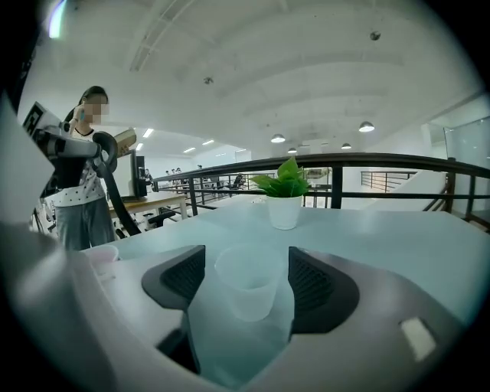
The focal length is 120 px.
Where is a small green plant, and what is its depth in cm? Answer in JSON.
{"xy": [289, 184], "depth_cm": 30.5}
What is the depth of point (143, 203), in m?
0.825
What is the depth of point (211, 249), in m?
0.252
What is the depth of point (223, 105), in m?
3.428
